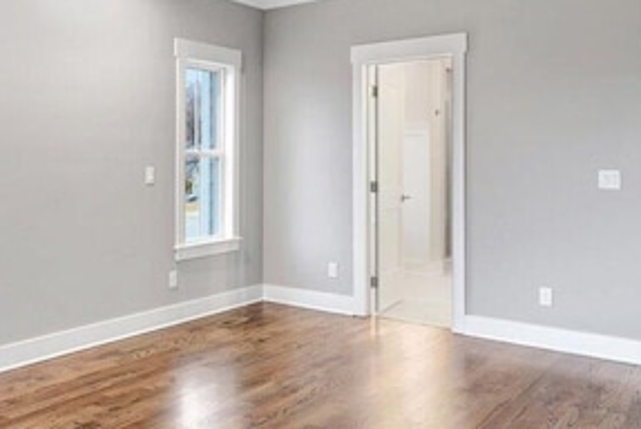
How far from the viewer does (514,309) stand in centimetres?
521

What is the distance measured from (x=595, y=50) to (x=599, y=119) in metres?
0.46

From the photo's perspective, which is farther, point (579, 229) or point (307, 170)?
point (307, 170)

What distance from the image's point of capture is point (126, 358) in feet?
14.7

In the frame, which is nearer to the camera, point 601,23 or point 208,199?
point 601,23

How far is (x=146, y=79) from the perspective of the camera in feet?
16.3

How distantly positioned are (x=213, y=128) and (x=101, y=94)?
1397 millimetres

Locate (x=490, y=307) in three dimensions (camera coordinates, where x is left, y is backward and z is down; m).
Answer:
(-1.17, -5.29, 0.63)

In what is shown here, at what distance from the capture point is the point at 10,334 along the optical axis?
4173mm

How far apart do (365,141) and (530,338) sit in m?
1.87

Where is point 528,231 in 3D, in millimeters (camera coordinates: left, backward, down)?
(-1404, -5108, 91)

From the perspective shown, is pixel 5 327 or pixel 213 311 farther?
pixel 213 311

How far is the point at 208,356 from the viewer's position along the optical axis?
15.2ft

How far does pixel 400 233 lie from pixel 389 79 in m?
1.86

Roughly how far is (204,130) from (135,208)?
1116mm

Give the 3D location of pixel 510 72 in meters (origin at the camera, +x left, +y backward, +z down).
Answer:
(-1.32, -5.07, -1.02)

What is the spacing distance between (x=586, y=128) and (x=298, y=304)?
2.72m

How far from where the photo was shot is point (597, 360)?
4858mm

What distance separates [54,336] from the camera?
4455 mm

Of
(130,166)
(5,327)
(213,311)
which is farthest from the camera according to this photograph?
(213,311)

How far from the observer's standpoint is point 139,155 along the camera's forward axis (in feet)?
16.4

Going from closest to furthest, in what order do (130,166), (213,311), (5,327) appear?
(5,327) < (130,166) < (213,311)

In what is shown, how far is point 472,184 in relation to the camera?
528cm
